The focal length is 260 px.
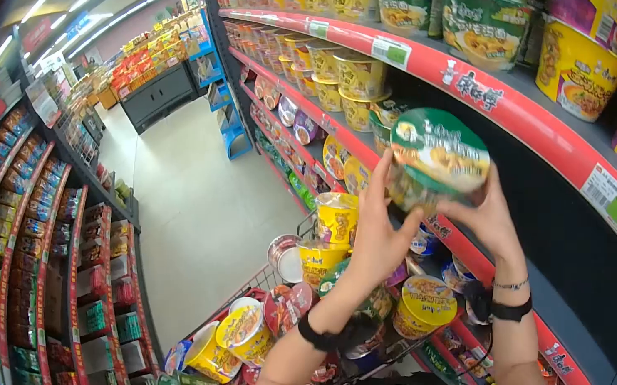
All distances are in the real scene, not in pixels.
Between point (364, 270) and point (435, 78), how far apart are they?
0.264 m

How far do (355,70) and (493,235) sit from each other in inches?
16.70

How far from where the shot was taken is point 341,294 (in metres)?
0.268

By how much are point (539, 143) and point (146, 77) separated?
316.3 cm

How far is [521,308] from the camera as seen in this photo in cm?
22.4

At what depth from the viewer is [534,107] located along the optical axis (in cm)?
18.6

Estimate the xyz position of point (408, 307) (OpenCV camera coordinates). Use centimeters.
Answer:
(19.4, 22.9, 44.3)

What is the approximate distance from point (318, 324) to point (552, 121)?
0.359 metres

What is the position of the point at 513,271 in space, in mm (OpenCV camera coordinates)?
(253, 97, 232)

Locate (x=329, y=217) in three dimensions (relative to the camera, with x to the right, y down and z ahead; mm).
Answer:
(51, 60, 624)

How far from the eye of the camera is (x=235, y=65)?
4.821ft

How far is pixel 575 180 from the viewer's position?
15.5 cm

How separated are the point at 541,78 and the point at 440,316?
462 mm

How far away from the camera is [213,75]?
1.594 meters

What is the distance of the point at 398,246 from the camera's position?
0.865ft

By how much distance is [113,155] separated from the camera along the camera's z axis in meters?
2.363

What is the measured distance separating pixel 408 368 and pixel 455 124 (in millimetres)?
1187

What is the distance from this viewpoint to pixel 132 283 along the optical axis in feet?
4.493
